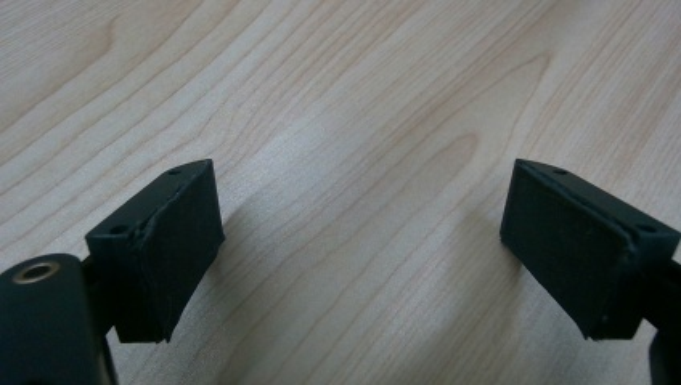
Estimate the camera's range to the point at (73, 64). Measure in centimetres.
12.5 cm.
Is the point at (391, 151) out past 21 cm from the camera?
Nope.
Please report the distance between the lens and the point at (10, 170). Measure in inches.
4.3 in.
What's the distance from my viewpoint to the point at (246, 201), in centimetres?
10.6 cm.
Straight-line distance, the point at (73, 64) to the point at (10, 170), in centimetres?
4.3 cm.
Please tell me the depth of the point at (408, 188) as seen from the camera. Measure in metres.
0.108 m.
